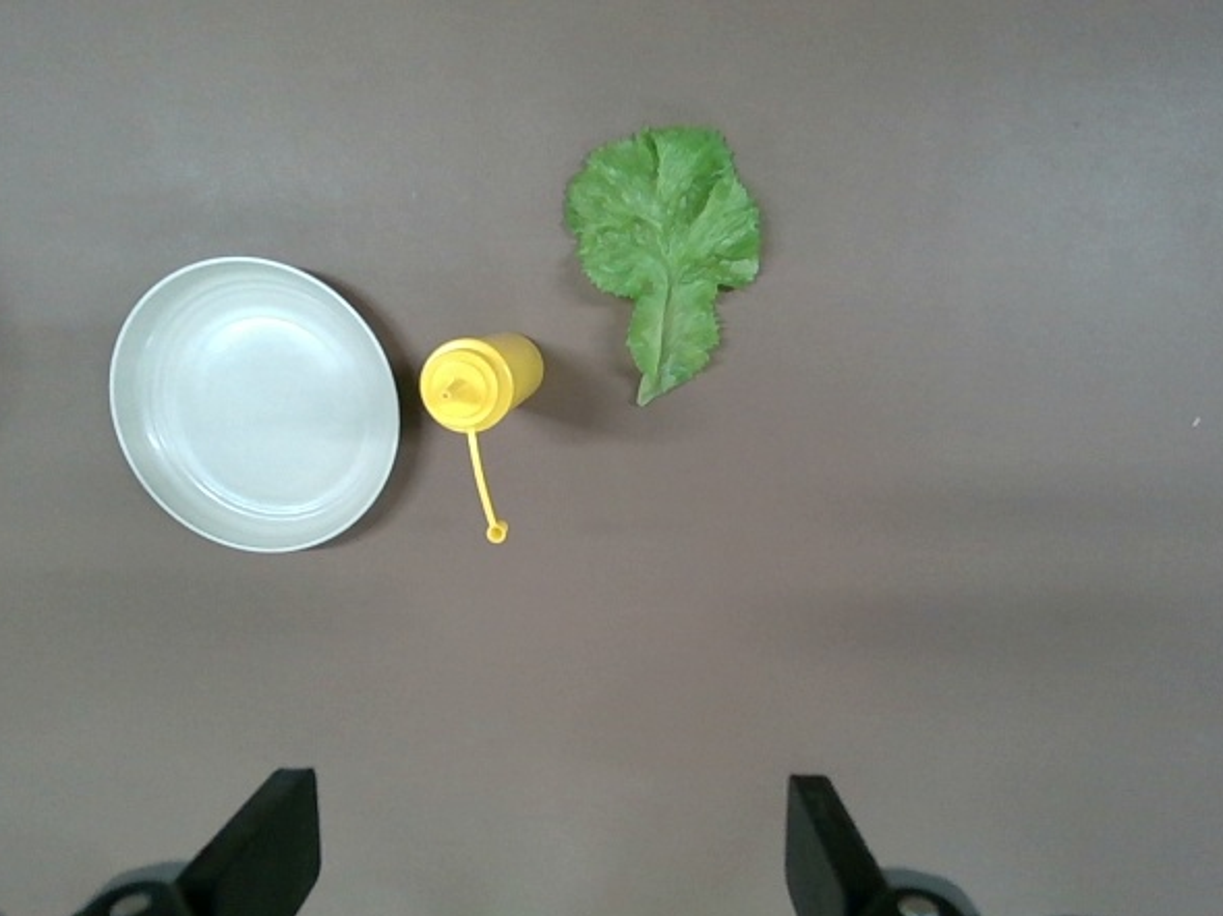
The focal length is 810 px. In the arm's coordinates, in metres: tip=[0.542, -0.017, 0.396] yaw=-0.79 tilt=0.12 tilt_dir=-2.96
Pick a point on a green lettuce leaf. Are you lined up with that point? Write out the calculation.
Green lettuce leaf: at (660, 212)
Where the gripper would land: (629, 466)
Error right in the picture ≈ 0.022 m
Error up in the picture ≈ 0.163 m
Picture right, in the arm's axes = (cos(yaw), sin(yaw)) = (cos(-0.79), sin(-0.79)) = (0.704, -0.710)
Picture up, in the arm's axes = (-sin(yaw), cos(yaw)) = (0.710, 0.704)
Move = error right × picture right + error up × picture up = 0.022 × (0.704, -0.710) + 0.163 × (0.710, 0.704) = (0.131, 0.099) m
Target = tip + move = (0.542, -0.017) + (0.131, 0.099) = (0.673, 0.082) m
Length of the move = √(0.131² + 0.099²) = 0.164 m
Lined up (within 0.02 m)? 0.164 ≥ 0.02, so no
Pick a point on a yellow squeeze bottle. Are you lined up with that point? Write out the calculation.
Yellow squeeze bottle: at (475, 378)
Where the gripper would land: (629, 466)
Error right in the picture ≈ -0.069 m
Error up in the picture ≈ 0.070 m
Picture right, in the arm's axes = (cos(yaw), sin(yaw)) = (cos(-0.79), sin(-0.79)) = (0.704, -0.710)
Picture up, in the arm's axes = (-sin(yaw), cos(yaw)) = (0.710, 0.704)
Move = error right × picture right + error up × picture up = -0.069 × (0.704, -0.710) + 0.070 × (0.710, 0.704) = (0.001, 0.098) m
Target = tip + move = (0.542, -0.017) + (0.001, 0.098) = (0.543, 0.081) m
Length of the move = √(0.001² + 0.098²) = 0.098 m
Lined up (within 0.02 m)? 0.098 ≥ 0.02, so no
